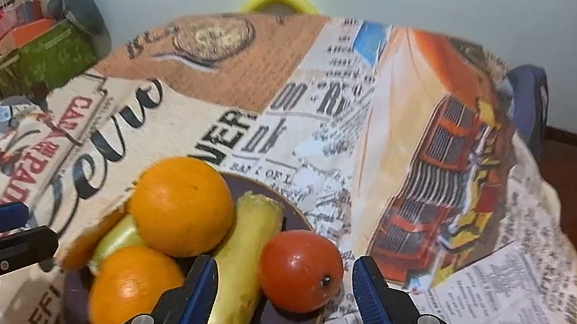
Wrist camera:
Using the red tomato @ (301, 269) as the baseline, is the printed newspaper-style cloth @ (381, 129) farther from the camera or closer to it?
farther

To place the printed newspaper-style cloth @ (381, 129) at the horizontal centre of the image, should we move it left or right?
left

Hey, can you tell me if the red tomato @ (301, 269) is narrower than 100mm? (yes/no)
yes

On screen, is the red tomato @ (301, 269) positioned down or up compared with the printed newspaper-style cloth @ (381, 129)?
down

